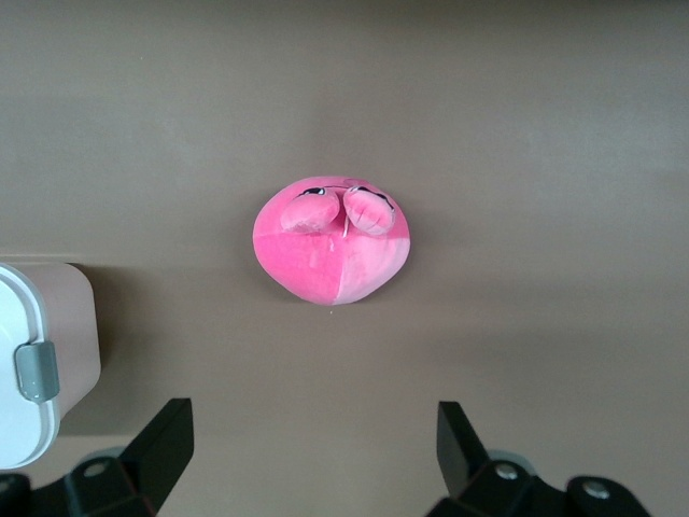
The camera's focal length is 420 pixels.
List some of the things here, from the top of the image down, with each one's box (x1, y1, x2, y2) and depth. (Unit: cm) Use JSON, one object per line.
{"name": "pink plush toy", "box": [253, 177, 410, 305], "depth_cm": 43.6}
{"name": "white plastic container", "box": [0, 263, 100, 470], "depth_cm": 45.1}

